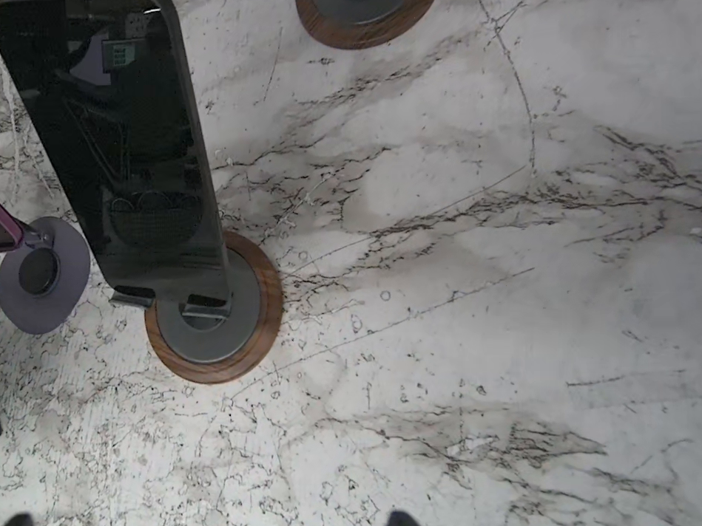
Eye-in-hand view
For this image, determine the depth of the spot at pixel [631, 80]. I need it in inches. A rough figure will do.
Close to 13 inches.
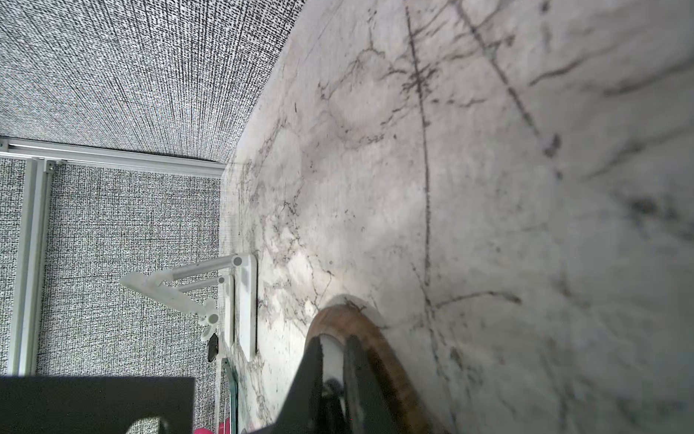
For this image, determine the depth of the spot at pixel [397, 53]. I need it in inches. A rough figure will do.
Close to 4 inches.
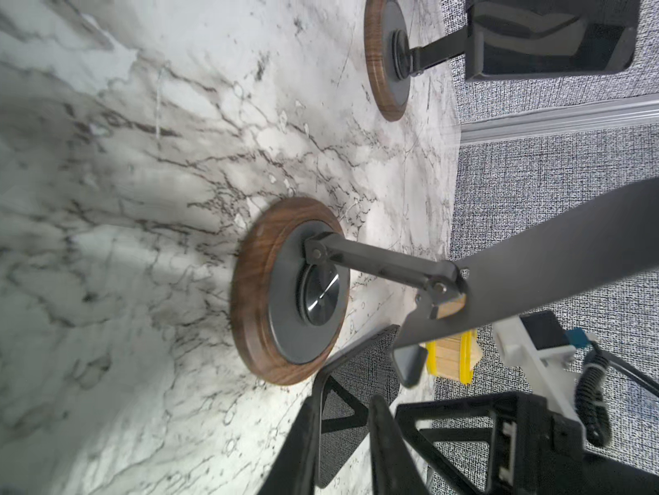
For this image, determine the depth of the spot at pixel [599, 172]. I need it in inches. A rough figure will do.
Close to 21 inches.
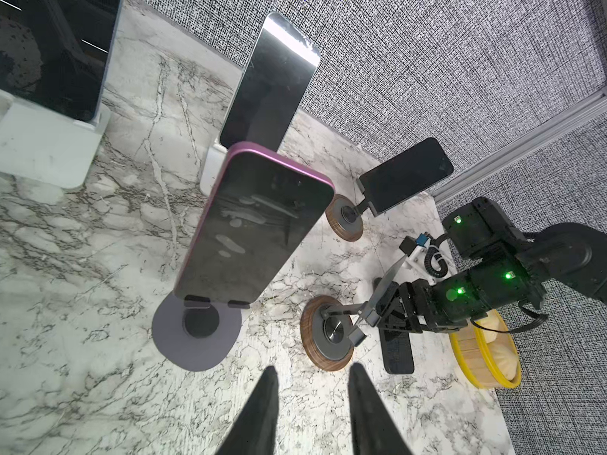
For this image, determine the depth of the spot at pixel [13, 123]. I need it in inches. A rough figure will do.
Close to 9 inches.
